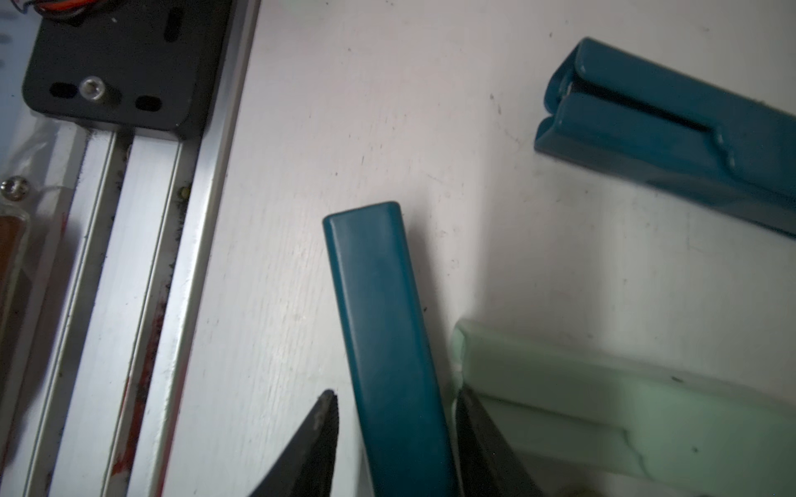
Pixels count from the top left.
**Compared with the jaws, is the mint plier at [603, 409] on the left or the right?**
Right

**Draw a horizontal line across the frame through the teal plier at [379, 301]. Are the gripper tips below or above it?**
Below

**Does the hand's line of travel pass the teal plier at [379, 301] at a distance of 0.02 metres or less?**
No

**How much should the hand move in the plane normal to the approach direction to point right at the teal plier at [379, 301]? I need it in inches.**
0.2 inches to the left, then 1.4 inches up

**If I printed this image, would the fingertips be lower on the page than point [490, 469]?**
No

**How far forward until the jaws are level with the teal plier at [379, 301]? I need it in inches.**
0.3 inches

